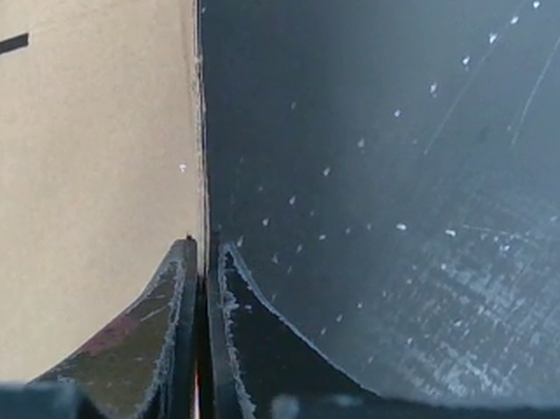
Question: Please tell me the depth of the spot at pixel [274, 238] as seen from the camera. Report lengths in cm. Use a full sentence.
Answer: Looking through the camera, the spot at pixel [274, 238] is about 23.9 centimetres away.

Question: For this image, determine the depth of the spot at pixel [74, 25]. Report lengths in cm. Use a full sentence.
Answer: From the viewpoint of this photo, the spot at pixel [74, 25] is 21.4 centimetres away.

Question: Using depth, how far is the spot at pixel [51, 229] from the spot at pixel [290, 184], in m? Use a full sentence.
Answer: The Euclidean distance from the spot at pixel [51, 229] to the spot at pixel [290, 184] measures 0.082 metres.

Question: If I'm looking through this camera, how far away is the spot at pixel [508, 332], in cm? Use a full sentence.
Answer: In this image, the depth of the spot at pixel [508, 332] is roughly 23.1 centimetres.

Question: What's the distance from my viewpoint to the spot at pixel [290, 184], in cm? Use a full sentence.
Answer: The z-distance from the camera to the spot at pixel [290, 184] is 23.8 centimetres.

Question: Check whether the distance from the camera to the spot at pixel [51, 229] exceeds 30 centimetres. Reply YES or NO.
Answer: NO

